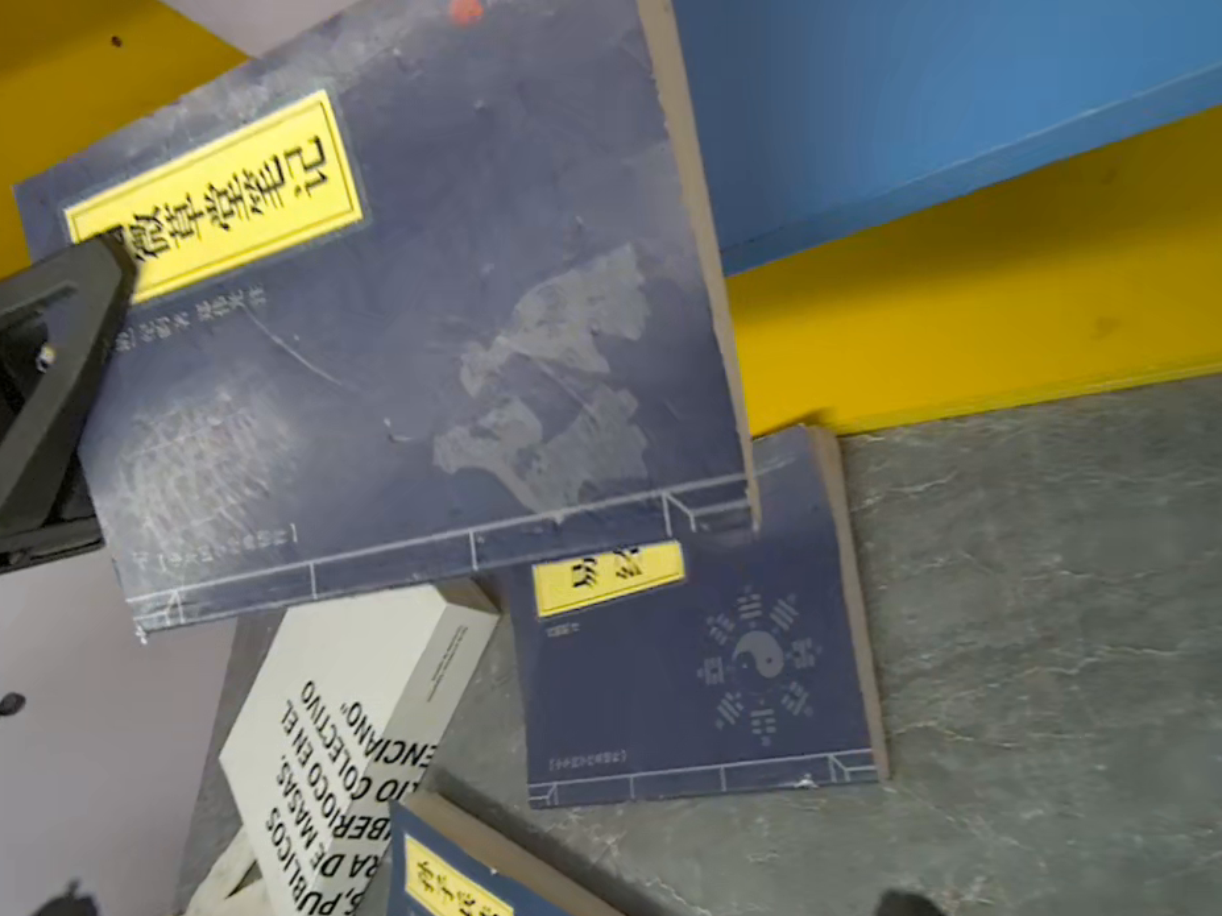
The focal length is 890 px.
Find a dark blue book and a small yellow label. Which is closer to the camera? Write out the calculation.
Dark blue book: pixel (692, 653), depth ≈ 39.1 cm
Small yellow label: pixel (252, 191), depth ≈ 22.9 cm
Comparison: 22.9 < 39.1
Closer to the camera: small yellow label
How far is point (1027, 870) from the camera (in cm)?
28.1
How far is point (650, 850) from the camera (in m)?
0.39
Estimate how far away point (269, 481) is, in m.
0.24
